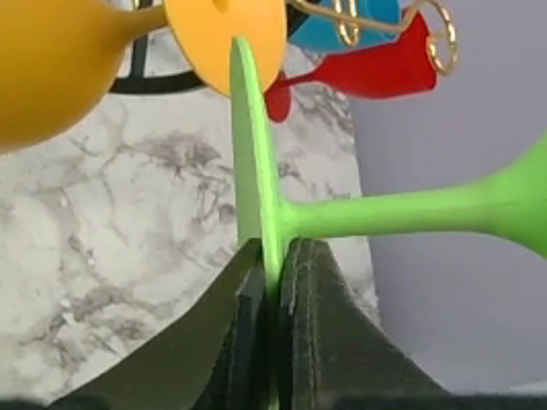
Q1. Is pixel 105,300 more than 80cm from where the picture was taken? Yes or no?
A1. No

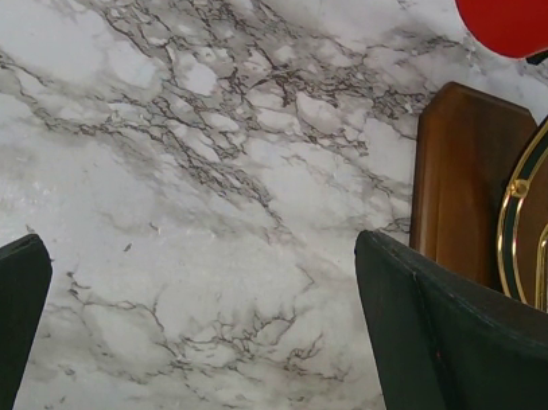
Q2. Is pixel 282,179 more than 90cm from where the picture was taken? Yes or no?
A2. No

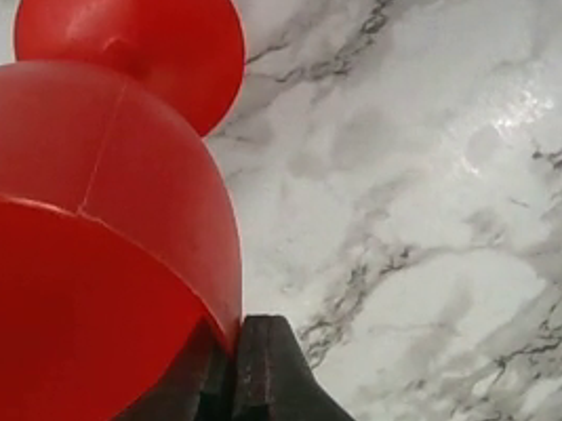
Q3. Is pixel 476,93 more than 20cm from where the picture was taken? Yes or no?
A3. Yes

